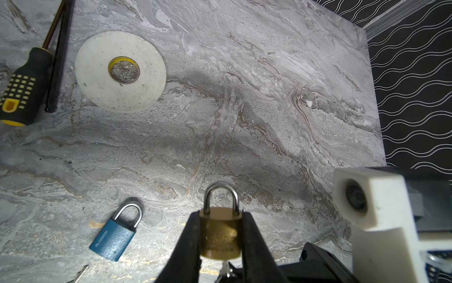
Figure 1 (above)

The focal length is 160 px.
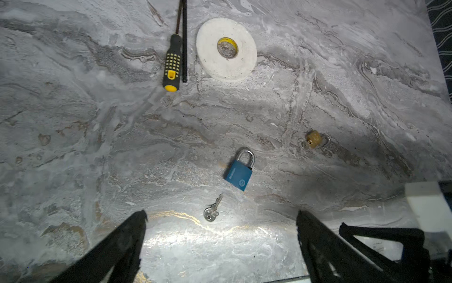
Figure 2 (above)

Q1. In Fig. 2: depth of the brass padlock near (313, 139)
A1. 30.6 cm

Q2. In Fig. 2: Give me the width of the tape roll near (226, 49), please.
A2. 11.6 cm

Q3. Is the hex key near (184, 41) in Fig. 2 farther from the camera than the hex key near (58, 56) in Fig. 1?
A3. yes

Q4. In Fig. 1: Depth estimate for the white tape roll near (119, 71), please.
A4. 23.9 cm

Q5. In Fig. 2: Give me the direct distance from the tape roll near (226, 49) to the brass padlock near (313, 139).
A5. 23.4 cm

